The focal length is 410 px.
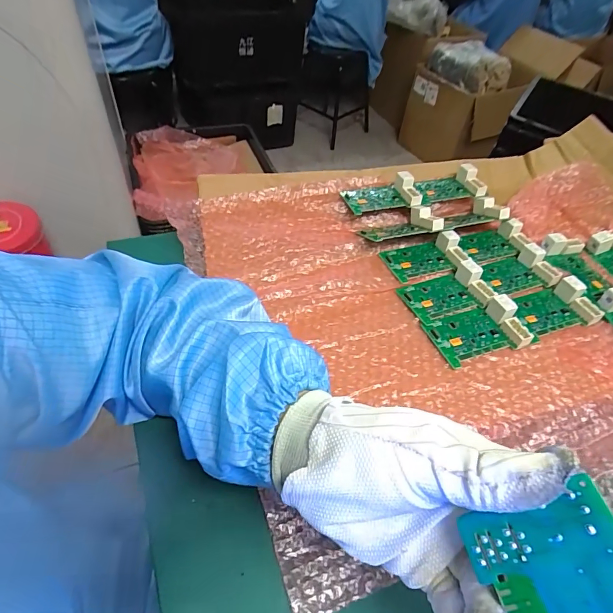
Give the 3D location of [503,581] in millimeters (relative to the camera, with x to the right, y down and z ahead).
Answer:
(81, 113, 168)

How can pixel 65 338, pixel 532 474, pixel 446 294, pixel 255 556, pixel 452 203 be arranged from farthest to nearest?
pixel 452 203 → pixel 446 294 → pixel 255 556 → pixel 65 338 → pixel 532 474

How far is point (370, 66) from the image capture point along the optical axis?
81.73 inches

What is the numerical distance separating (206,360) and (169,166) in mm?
1500

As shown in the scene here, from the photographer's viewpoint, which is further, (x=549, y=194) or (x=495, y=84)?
(x=495, y=84)

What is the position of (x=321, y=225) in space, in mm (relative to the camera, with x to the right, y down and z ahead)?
(19, -104, 520)

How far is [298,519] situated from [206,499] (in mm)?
72

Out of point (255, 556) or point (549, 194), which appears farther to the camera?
point (549, 194)

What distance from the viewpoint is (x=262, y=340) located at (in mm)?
251

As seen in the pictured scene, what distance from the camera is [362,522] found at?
0.206 meters

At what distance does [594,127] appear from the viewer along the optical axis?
0.601m

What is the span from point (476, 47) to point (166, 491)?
2.370 meters

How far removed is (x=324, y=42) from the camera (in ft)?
6.545

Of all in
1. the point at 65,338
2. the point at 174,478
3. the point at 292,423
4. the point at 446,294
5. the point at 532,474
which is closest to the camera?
the point at 532,474

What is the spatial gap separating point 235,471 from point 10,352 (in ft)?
0.472

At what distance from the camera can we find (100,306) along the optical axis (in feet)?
0.955

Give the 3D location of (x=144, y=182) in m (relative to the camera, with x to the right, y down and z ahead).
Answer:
(-0.557, -0.428, 1.403)

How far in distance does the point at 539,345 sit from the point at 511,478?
28.9cm

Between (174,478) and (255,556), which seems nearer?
(255,556)

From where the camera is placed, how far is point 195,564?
28.9 centimetres

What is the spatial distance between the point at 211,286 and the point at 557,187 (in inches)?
21.54

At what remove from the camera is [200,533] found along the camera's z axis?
302 millimetres

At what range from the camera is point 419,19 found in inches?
78.10
